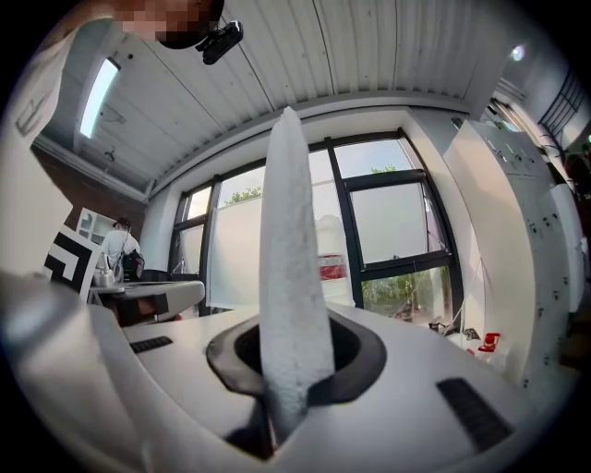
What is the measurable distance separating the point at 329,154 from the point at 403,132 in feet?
3.14

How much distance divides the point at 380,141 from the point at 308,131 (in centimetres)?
86.1

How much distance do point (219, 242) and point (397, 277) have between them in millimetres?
1944

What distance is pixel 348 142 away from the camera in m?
1.39

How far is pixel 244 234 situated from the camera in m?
1.50

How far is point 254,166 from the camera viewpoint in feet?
5.66

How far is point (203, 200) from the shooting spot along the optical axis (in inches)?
75.84

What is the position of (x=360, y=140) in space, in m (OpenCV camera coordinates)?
(0.719, -1.078, 1.363)

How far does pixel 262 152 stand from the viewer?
1.60 metres

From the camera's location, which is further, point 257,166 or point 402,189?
point 257,166

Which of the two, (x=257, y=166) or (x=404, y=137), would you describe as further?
(x=257, y=166)

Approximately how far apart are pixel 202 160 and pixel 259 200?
3.737 ft

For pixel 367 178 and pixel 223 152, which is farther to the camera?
pixel 223 152

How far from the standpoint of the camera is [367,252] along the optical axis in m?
1.12

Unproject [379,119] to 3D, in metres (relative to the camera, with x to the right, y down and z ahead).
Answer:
(0.891, -1.251, 1.139)

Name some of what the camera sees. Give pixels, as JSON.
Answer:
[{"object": "cushion", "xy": [291, 277]}]

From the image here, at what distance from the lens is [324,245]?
0.55 meters

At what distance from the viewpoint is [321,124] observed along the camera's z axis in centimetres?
125.6
